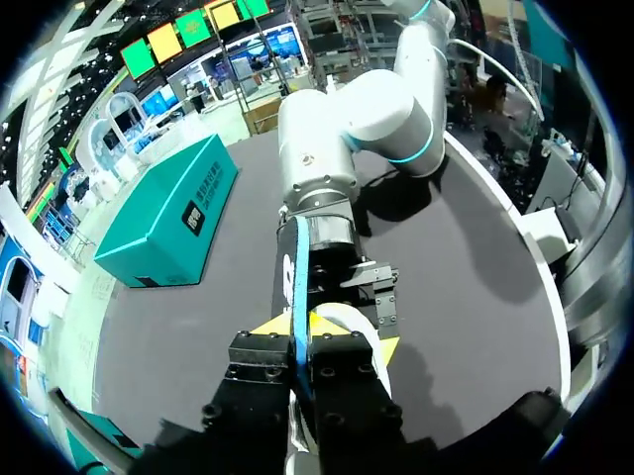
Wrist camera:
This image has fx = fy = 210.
the thin blue insole @ x=297, y=287 or the point at x=325, y=218 in front: the thin blue insole @ x=297, y=287
depth at the point at x=388, y=275: 19 centimeters
range to the point at x=216, y=184: 46 centimeters
farther from lens, the point at x=461, y=270 or the point at x=418, y=232: the point at x=418, y=232
estimated 3D distance, the point at x=461, y=270 to the thin blue insole @ x=297, y=287: 26 centimeters
the point at x=474, y=257 depth (from camera): 25 centimeters
